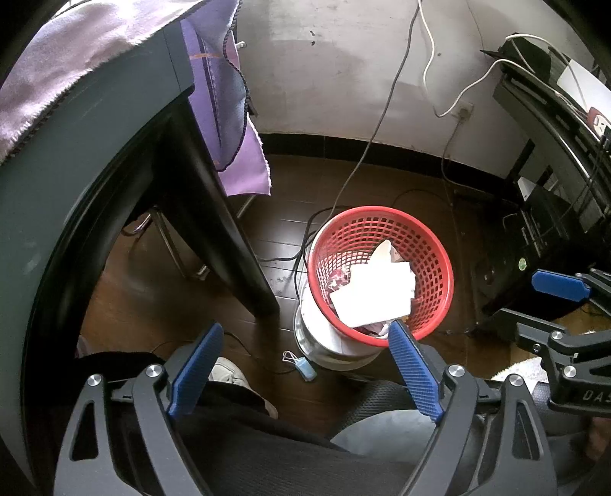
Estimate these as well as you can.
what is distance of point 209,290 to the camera Around 28 inches.
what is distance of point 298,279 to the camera Around 29 inches.
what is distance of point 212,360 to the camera Around 4 inches.
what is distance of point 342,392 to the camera Around 23 inches.
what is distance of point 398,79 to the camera Around 24 inches.
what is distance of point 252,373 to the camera Around 24 inches.
